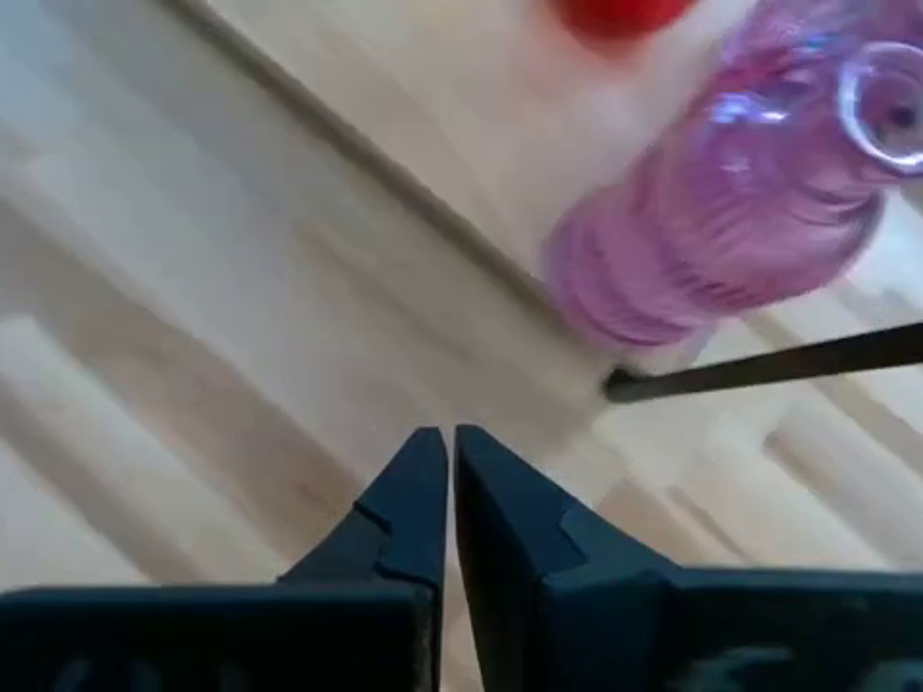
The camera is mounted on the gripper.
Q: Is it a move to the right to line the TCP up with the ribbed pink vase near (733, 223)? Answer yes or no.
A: Yes.
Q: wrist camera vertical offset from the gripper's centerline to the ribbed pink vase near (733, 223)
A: Shift 28 millimetres up to line up.
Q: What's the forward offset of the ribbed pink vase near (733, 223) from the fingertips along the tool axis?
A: 68 millimetres along the approach axis.
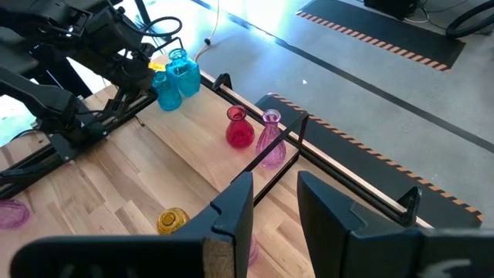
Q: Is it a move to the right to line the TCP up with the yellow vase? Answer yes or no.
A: No.
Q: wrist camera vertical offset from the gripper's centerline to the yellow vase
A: Shift 243 millimetres down to line up.
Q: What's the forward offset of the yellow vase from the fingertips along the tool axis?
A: 286 millimetres along the approach axis.
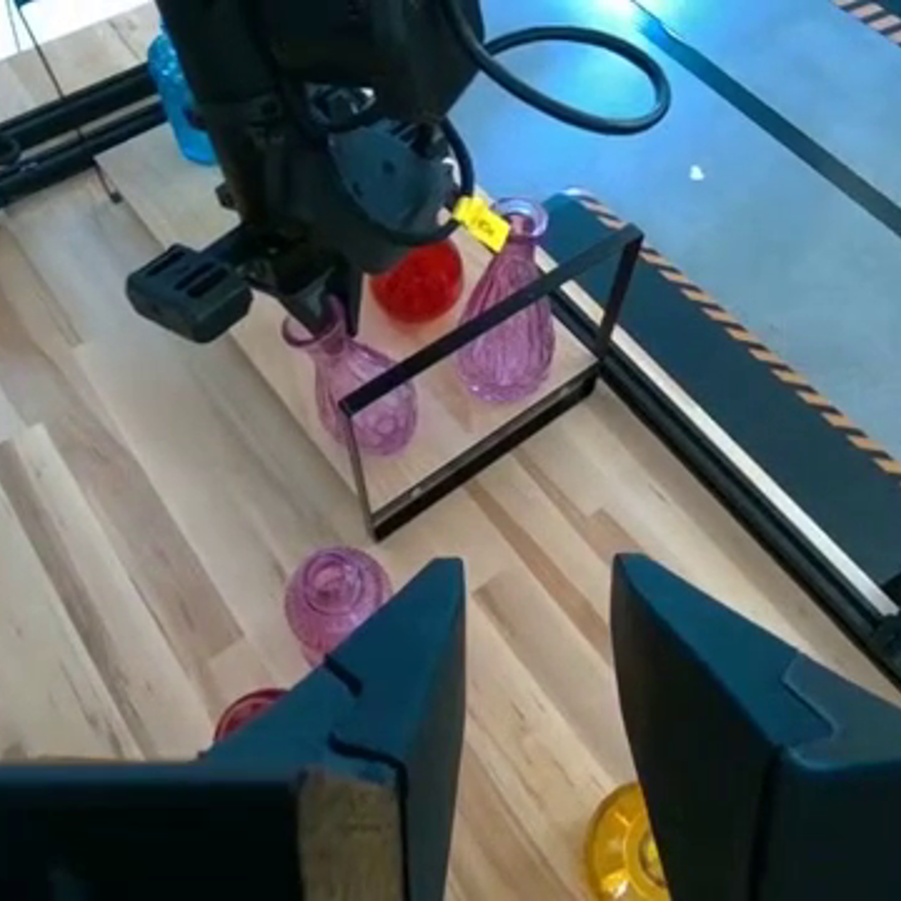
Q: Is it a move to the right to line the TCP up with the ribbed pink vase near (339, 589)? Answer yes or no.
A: No.
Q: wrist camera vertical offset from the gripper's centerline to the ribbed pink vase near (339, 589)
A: Shift 162 millimetres down to line up.
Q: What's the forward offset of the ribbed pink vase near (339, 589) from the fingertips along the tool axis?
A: 278 millimetres along the approach axis.
